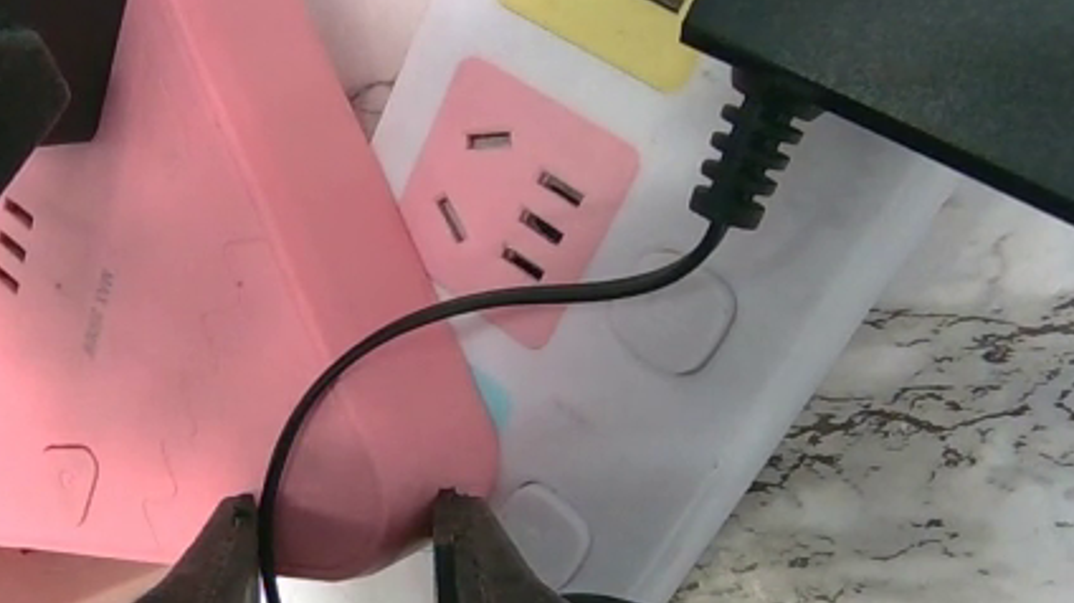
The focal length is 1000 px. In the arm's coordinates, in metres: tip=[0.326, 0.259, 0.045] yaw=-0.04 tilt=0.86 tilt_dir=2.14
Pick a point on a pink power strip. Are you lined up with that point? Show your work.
Pink power strip: at (165, 277)
Spot straight below the gripper: (374, 522)
Offset right in the picture ~ -0.029 m
Offset up in the picture ~ 0.037 m
Picture right, in the arm's axes = (cos(yaw), sin(yaw)) = (cos(-0.04), sin(-0.04)) = (0.999, -0.040)
Picture up, in the arm's axes = (-sin(yaw), cos(yaw)) = (0.040, 0.999)
Move = offset right * picture right + offset up * picture up = -0.029 * (0.999, -0.040) + 0.037 * (0.040, 0.999) = (-0.027, 0.038) m
Goal = tip + move = (0.326, 0.259) + (-0.027, 0.038) = (0.299, 0.297) m
Distance to move = sqrt((-0.027)**2 + 0.038**2) = 0.047 m
Lined up (within 0.02 m)? 0.047 >= 0.02, so no
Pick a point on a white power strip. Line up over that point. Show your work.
White power strip: at (543, 155)
Spot straight below the gripper: (374, 522)
Offset right in the picture ~ 0.020 m
Offset up in the picture ~ 0.053 m
Picture right, in the arm's axes = (cos(yaw), sin(yaw)) = (cos(-0.04), sin(-0.04)) = (0.999, -0.040)
Picture up, in the arm's axes = (-sin(yaw), cos(yaw)) = (0.040, 0.999)
Move = offset right * picture right + offset up * picture up = 0.020 * (0.999, -0.040) + 0.053 * (0.040, 0.999) = (0.022, 0.052) m
Goal = tip + move = (0.326, 0.259) + (0.022, 0.052) = (0.348, 0.311) m
Distance to move = sqrt(0.022**2 + 0.052**2) = 0.056 m
Lined up before moving (within 0.02 m)? 0.056 >= 0.02, so no
